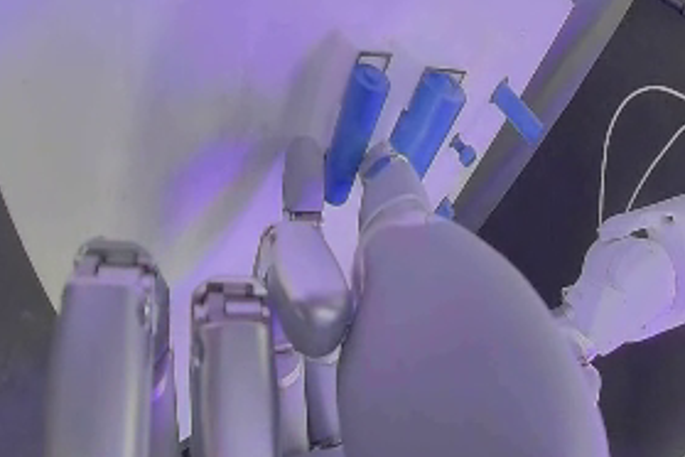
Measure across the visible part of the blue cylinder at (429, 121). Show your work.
Actual span ≈ 2.1 cm
Endpoints: (406, 109), (448, 131)
Span in the image = √((448 − 406)² + (131 − 109)²) = 47 px
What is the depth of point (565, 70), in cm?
38.0
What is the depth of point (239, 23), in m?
0.08
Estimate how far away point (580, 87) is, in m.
0.56
